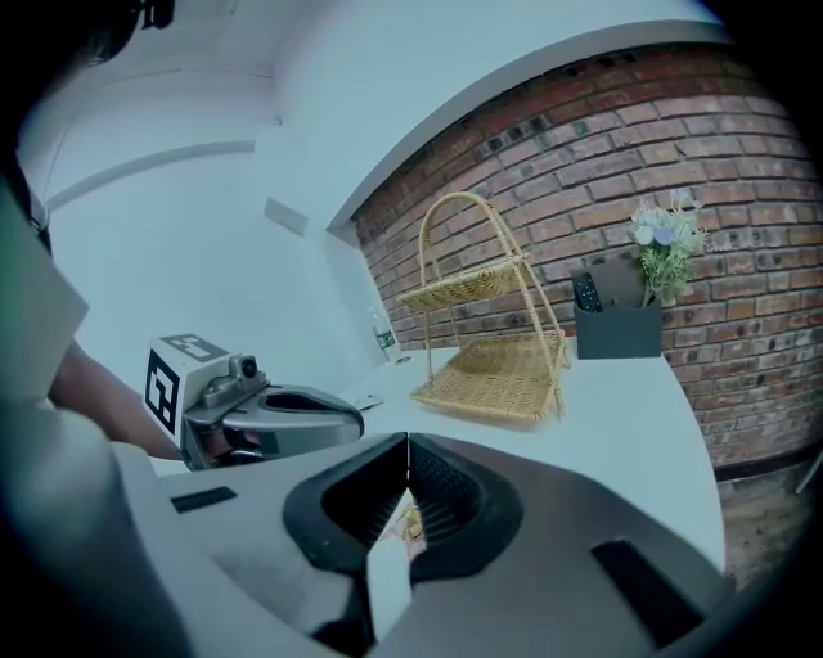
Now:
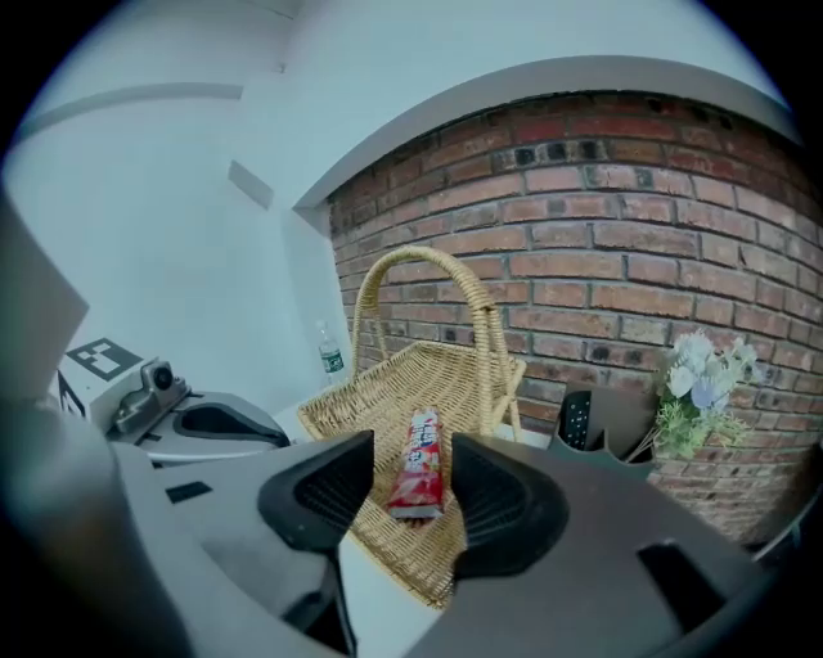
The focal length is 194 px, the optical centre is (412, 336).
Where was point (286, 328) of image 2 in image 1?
[338, 326]
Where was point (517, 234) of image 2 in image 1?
[506, 198]
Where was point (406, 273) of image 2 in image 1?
[433, 253]
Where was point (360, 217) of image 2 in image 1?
[384, 224]
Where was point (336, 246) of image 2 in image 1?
[367, 253]
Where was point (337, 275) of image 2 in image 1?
[372, 277]
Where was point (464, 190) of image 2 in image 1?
[460, 180]
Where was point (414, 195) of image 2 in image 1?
[424, 195]
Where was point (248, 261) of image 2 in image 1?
[298, 276]
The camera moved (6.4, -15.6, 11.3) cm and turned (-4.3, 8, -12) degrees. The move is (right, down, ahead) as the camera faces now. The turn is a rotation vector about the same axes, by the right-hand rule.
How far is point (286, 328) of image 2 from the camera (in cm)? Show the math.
In image 1: (338, 326)
Lens distortion: too large to triangulate
Depth ≈ 68.9 cm
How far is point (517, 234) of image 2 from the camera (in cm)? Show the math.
In image 1: (506, 198)
Lens distortion: too large to triangulate
Depth ≈ 35.5 cm
